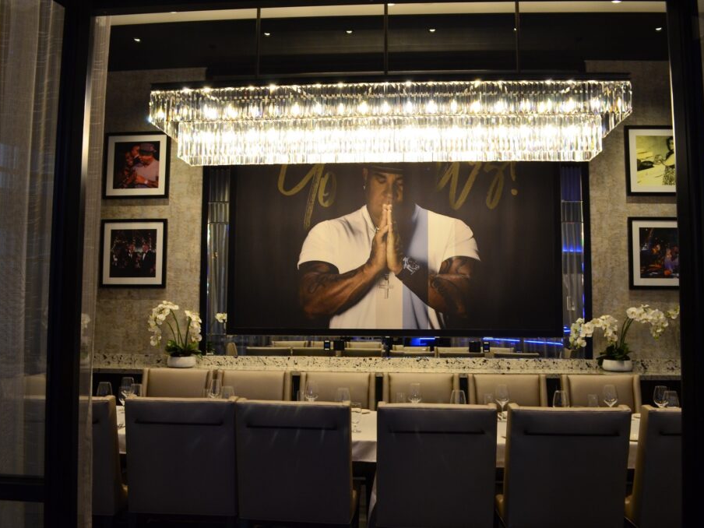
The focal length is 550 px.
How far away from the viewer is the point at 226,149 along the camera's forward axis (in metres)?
3.59

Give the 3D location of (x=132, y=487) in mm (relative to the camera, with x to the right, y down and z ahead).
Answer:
(-1041, 1063, 2628)

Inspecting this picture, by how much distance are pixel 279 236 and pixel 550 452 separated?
3251 millimetres

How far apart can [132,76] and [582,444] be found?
5019 mm

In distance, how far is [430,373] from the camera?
4335mm

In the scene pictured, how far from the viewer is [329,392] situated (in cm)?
407

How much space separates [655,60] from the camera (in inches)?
198

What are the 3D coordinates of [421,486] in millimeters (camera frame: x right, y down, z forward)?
(309, 986, 2460)

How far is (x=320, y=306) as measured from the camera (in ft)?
16.4

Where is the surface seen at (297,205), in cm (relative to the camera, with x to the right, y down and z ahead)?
(-50, -54, 508)

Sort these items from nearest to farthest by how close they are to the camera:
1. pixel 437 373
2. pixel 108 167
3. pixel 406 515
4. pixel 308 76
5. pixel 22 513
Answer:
pixel 22 513
pixel 406 515
pixel 308 76
pixel 437 373
pixel 108 167

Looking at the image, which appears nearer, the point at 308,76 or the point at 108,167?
the point at 308,76

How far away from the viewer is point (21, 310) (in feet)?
5.10

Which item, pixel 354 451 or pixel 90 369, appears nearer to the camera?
pixel 90 369

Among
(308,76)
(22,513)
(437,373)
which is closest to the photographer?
(22,513)

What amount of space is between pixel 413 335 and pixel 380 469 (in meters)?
2.46

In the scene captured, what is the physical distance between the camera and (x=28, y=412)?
1.55 m

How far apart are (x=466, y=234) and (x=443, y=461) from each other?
2.82 m

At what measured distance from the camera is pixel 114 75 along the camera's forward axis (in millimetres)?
5369

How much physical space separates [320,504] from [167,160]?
3764 mm

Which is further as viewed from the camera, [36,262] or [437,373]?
[437,373]

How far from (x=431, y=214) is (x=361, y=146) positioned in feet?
5.28

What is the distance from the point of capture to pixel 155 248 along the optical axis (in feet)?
17.0
